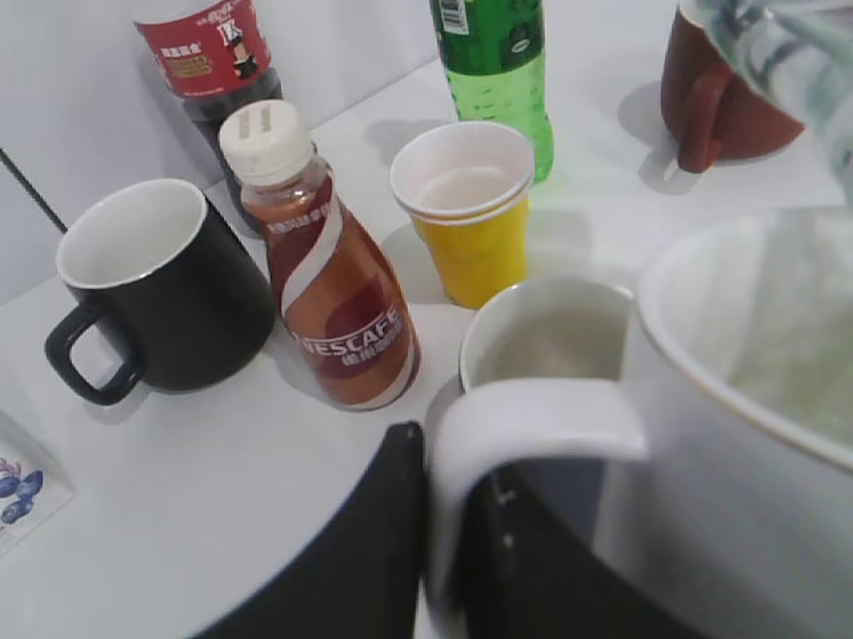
Operator: How far does the camera sit from the green soda bottle near (493, 60) in inches? A rough figure will do. Tell me briefly.
Robot: Looks like 14 in.
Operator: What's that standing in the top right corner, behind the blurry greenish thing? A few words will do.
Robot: A reddish-brown mug
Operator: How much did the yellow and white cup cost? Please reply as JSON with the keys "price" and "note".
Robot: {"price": null, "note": "The photo can't show what the cup cost."}
Operator: Width across the Nescafe bottle near (327, 266), please. Report lengths in inches. A rough figure will do. Tell me briefly.
Robot: 2 in wide.
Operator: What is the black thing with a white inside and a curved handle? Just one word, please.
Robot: Mug
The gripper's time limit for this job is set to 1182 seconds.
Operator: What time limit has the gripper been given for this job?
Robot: The gripper's time limit is 1182 seconds.
Operator: How far away does the item near (148, 285) sit from the point where this was shot in inches? A rough figure will do. Tell me briefly.
Robot: Maybe 12 in.
